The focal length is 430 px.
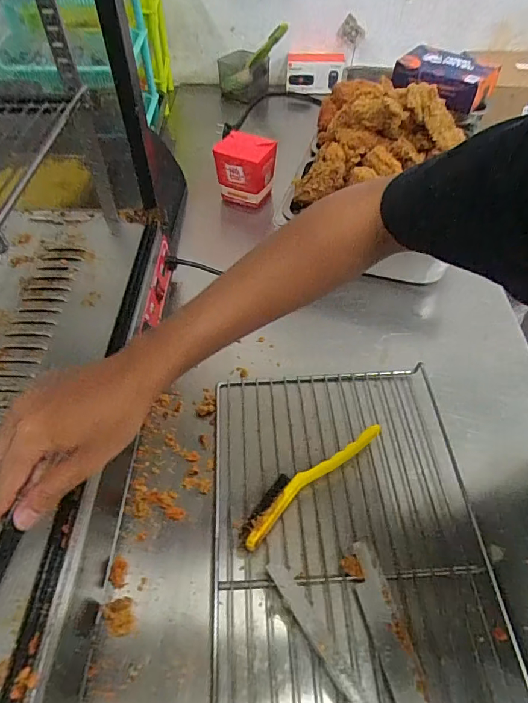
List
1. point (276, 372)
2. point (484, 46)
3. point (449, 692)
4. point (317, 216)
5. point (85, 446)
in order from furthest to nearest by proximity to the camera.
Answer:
1. point (484, 46)
2. point (276, 372)
3. point (449, 692)
4. point (317, 216)
5. point (85, 446)

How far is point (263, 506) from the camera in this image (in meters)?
0.495

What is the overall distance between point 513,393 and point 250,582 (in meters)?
0.454

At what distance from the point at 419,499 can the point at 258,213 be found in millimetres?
624

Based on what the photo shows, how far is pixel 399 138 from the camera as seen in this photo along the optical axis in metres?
0.703

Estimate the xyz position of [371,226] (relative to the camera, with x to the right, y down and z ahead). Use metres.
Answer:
(0.090, -0.105, 0.359)

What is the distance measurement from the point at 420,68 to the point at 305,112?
1.507 feet

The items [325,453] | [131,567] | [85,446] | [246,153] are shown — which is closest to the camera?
[85,446]

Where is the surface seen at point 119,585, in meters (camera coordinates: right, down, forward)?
(-0.158, 0.255, 0.470)

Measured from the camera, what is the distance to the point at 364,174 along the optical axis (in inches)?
27.08

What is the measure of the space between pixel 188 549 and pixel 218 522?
0.045m

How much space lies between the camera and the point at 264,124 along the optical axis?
1.282 metres

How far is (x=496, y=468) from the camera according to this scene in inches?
22.05

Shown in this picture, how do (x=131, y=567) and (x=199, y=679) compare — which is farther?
(x=131, y=567)

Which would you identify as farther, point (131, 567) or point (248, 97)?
point (248, 97)

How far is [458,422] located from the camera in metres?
0.604

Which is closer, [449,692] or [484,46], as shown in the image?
[449,692]

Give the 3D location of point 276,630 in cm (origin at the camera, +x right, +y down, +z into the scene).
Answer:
(1.4, 29.2, 45.2)

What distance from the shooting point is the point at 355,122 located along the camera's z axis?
744mm

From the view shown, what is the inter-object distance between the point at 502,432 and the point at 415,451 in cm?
13.4

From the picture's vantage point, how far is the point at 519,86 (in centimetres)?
105.4

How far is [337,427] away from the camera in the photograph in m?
0.593

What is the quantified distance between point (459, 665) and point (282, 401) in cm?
34.8
